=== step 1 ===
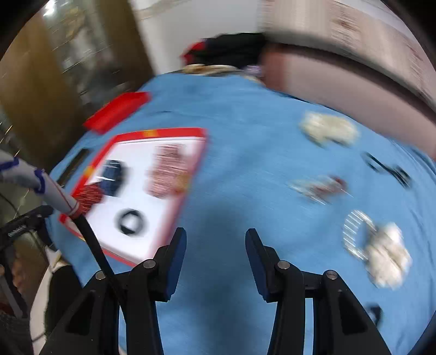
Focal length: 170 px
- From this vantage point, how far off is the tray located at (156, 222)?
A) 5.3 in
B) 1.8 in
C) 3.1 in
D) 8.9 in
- D)
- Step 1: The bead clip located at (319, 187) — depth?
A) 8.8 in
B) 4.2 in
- A)
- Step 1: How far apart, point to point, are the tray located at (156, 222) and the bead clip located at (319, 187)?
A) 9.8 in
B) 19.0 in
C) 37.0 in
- A)
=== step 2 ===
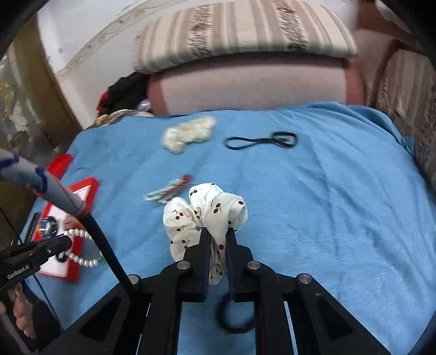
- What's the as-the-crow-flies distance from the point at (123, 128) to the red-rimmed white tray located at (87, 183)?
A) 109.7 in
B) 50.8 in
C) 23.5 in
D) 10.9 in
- D)
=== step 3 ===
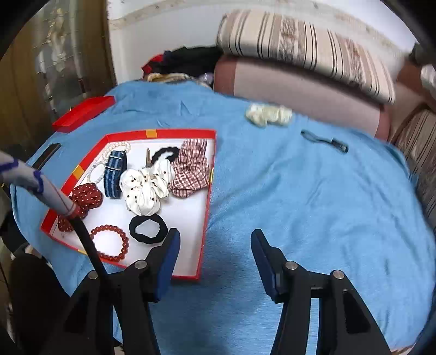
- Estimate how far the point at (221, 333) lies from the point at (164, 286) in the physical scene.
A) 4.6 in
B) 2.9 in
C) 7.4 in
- A)
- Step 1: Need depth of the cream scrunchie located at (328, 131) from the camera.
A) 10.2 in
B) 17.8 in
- A)
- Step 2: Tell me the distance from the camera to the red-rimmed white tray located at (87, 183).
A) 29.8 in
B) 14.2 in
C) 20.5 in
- B)
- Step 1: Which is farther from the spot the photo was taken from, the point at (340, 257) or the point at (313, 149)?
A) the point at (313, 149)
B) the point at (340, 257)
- A)
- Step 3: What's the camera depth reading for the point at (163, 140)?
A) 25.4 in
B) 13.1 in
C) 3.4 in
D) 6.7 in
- B)
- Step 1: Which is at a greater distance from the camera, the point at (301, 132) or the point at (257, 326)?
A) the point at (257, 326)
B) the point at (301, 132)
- B)
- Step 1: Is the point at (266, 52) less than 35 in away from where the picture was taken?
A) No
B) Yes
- B)
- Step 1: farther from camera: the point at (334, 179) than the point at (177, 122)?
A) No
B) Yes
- A)
